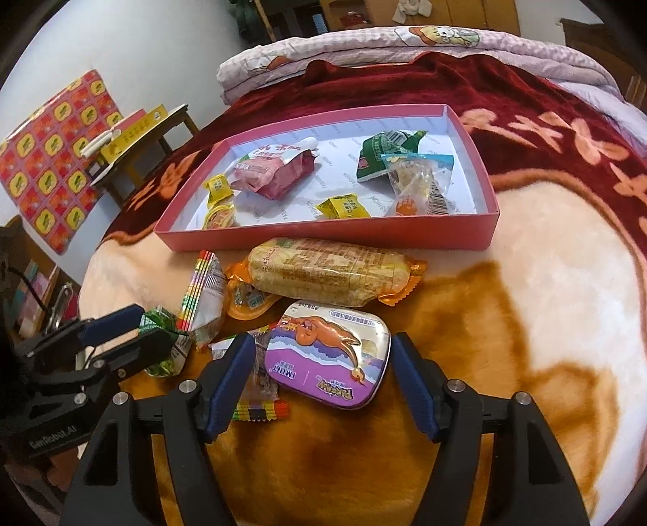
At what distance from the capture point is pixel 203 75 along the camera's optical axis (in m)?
1.460

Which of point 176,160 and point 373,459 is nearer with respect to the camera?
point 373,459

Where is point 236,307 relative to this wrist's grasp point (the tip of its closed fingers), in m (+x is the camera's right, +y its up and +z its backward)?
(-0.054, 0.015, -0.012)

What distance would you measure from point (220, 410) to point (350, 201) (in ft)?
0.461

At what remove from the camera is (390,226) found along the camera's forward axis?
132 mm

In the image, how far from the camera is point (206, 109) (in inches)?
63.07

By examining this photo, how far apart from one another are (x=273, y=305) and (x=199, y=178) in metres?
0.199

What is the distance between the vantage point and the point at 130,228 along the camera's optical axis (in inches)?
12.65

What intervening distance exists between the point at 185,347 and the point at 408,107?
293 mm

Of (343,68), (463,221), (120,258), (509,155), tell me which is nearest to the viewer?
(463,221)

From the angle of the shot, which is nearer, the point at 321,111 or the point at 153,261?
the point at 153,261

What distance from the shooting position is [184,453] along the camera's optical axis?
0.142ft

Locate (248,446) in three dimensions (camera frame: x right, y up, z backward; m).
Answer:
(-0.040, -0.093, -0.104)

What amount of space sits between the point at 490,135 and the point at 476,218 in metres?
0.184

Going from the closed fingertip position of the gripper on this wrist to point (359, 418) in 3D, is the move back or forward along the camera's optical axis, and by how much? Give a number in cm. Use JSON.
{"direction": "back", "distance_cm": 2.7}

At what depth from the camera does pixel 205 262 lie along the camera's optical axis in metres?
0.138

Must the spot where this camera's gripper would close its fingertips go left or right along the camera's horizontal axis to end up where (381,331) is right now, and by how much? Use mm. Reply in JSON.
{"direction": "right", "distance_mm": 25}

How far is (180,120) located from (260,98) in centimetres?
80.2

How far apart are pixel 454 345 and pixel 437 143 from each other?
0.651 ft

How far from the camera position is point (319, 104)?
1.243ft

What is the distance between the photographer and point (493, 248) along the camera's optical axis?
5.22 inches

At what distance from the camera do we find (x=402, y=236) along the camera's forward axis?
5.43 inches

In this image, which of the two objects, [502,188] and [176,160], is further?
[176,160]

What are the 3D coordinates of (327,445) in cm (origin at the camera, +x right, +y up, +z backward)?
(0.1, -8.3, -9.8)

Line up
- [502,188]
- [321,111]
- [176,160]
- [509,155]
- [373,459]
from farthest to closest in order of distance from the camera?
[176,160], [321,111], [509,155], [502,188], [373,459]

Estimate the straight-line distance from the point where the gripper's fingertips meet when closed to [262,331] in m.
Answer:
0.036

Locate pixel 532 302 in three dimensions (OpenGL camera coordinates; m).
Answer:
(0.119, -0.017, -0.106)
